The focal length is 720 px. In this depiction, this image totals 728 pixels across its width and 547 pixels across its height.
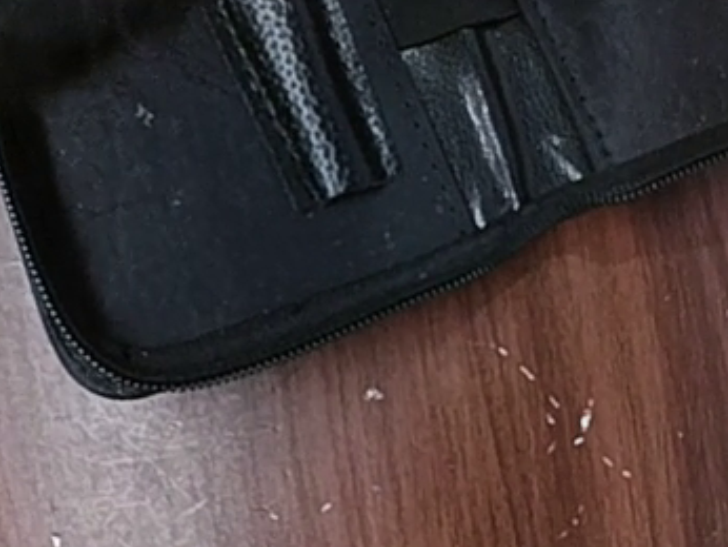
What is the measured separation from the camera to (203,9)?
0.524 ft

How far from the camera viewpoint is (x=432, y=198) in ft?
0.52

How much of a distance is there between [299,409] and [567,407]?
61 millimetres

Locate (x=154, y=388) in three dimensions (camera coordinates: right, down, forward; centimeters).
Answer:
(-4.4, 2.3, 14.3)

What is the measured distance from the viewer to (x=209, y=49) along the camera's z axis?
0.16 metres

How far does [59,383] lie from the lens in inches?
6.30

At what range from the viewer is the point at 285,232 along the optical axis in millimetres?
155

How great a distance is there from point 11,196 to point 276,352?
6.8cm

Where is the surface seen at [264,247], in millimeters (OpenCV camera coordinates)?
(-22, -6, 154)

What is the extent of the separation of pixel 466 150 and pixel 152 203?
71mm

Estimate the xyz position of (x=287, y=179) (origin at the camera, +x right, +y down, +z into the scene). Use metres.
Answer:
(-0.017, -0.020, 0.156)

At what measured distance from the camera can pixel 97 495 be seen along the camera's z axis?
0.16 m

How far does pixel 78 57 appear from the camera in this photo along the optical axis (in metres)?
0.16

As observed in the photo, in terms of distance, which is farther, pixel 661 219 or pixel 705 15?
pixel 661 219

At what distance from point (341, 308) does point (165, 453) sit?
54 millimetres

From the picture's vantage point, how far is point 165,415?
15.9cm

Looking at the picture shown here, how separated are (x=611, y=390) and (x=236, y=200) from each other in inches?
3.79

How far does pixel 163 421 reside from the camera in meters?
0.16

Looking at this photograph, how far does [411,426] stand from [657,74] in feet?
0.32
